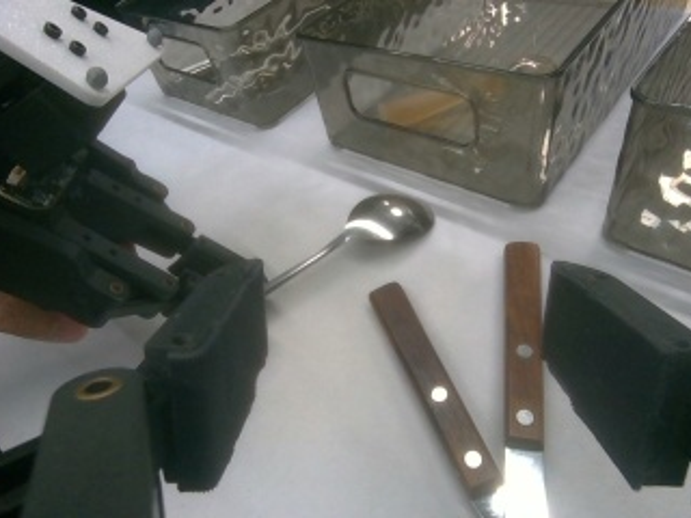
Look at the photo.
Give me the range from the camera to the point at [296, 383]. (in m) The depth is 0.206 m.
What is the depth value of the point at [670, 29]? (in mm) 327 mm, roughly.
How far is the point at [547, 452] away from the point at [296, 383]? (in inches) About 4.1 in, straight-line.
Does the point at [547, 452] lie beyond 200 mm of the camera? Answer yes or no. no
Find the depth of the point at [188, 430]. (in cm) 6.9 cm, roughly.
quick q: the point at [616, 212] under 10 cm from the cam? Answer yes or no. no
